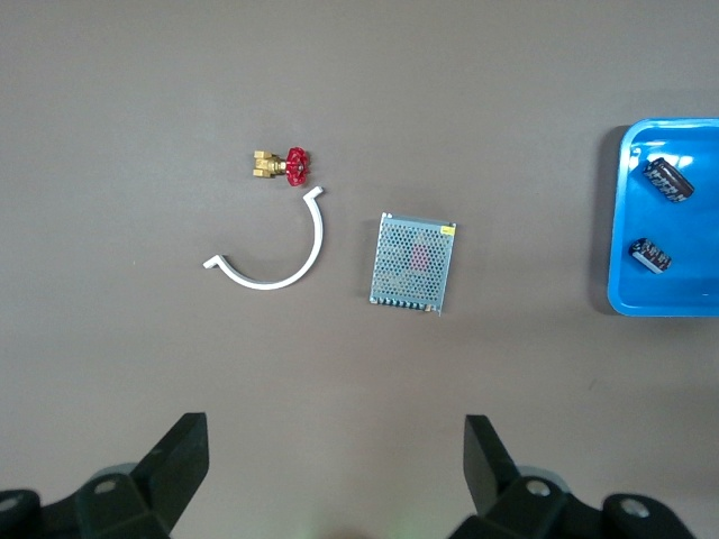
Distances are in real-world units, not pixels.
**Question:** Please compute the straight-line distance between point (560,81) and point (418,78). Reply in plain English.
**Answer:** Somewhere around 19.2 centimeters.

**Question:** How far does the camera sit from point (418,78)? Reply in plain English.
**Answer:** Its depth is about 59.0 centimeters.

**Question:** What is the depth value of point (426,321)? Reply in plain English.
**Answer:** Point (426,321) sits about 64.1 centimeters away.

